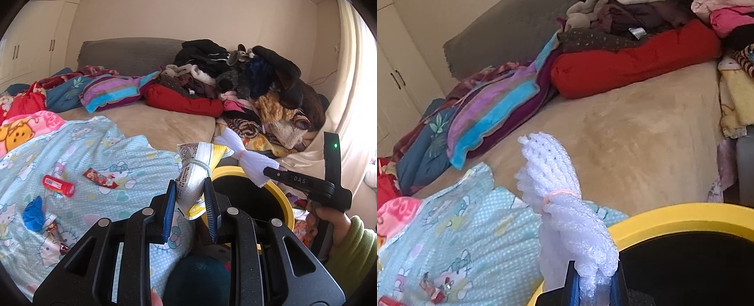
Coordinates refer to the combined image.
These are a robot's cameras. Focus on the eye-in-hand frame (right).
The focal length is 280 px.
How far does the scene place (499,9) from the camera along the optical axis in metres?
1.683

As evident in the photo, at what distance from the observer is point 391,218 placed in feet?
2.134

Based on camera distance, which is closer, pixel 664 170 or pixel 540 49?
pixel 664 170

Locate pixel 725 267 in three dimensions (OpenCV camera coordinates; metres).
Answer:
(0.162, 0.112, 0.229)

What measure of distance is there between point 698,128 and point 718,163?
7.36 inches

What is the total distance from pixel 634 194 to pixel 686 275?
16.2 centimetres

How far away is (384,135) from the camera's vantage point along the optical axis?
246.8 centimetres

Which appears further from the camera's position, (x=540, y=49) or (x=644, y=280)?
(x=540, y=49)

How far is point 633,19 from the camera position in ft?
2.587

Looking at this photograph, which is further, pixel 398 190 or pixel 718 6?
pixel 398 190

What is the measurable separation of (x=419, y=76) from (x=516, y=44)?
1.726m

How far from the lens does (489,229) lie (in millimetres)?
407

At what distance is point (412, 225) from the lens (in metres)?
0.601

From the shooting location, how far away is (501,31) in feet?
5.728

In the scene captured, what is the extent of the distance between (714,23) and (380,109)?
9.720ft

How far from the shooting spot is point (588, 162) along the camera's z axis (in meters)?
0.474

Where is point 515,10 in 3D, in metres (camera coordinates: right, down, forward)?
(-0.338, -0.935, 1.609)

